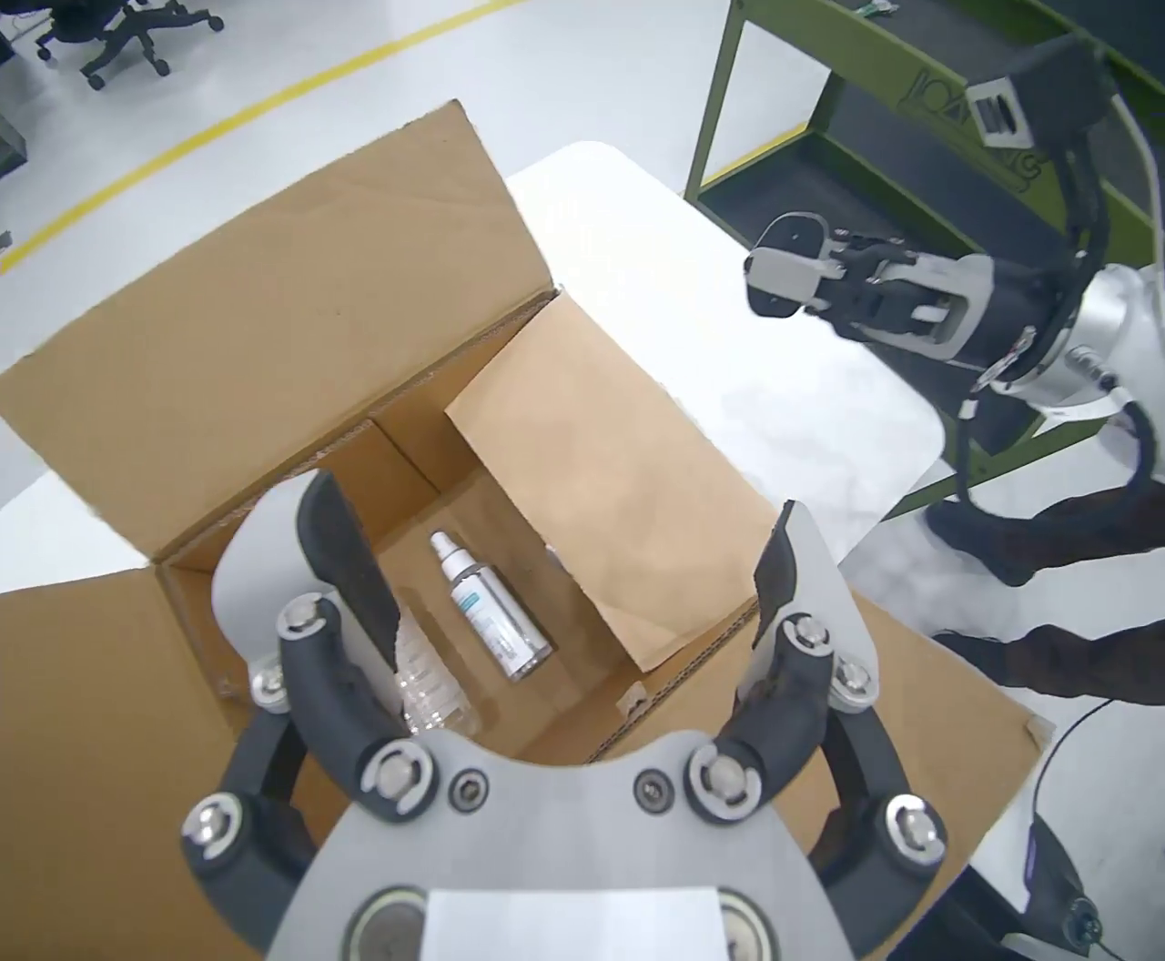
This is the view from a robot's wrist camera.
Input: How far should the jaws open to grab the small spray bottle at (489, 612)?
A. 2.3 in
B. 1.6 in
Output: B.
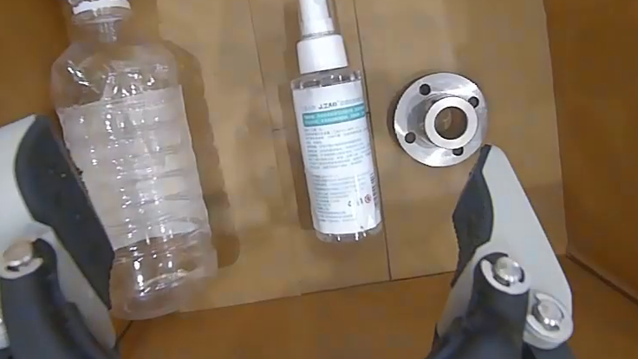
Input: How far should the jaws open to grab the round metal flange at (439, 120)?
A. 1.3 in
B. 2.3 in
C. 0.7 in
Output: B.
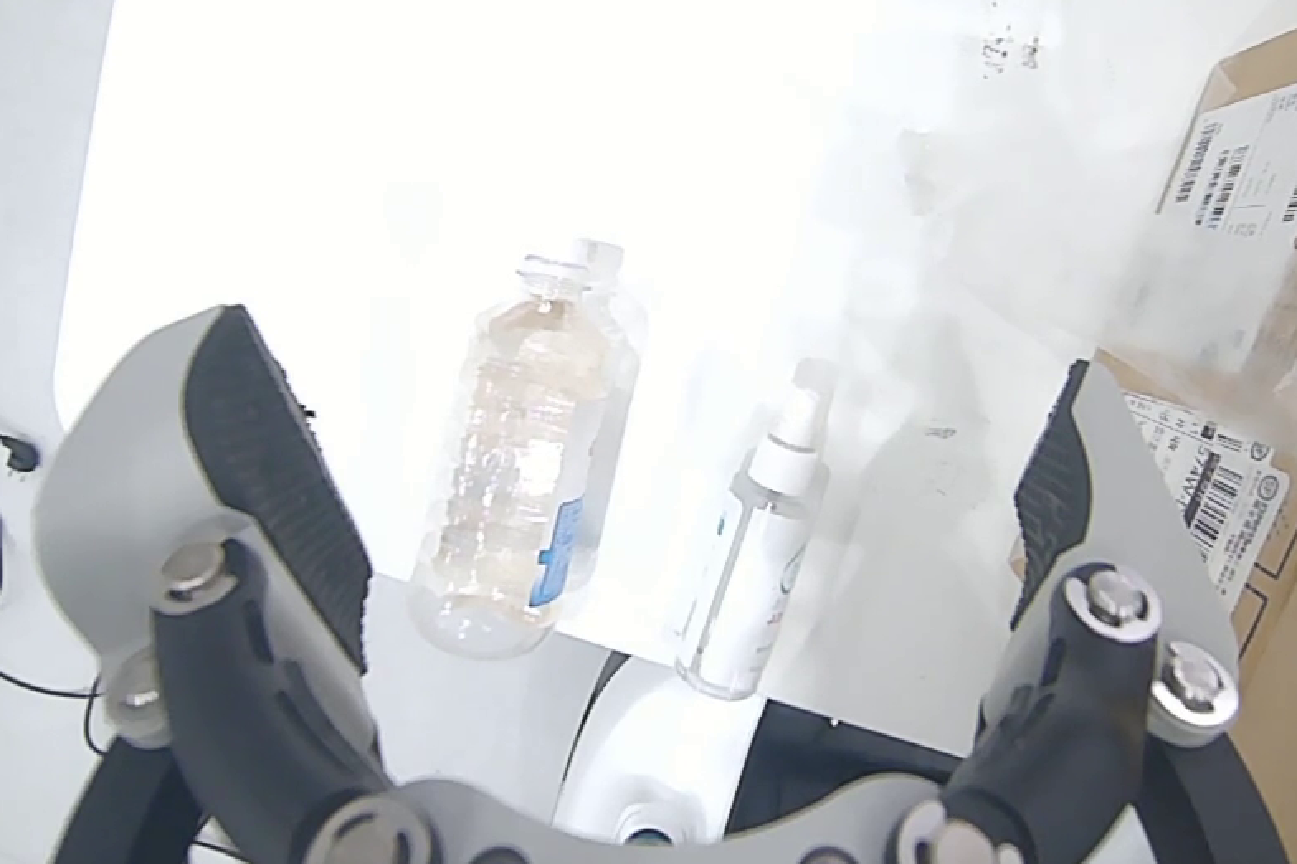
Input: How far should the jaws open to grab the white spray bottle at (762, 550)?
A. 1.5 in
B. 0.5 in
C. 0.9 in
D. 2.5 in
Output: A.
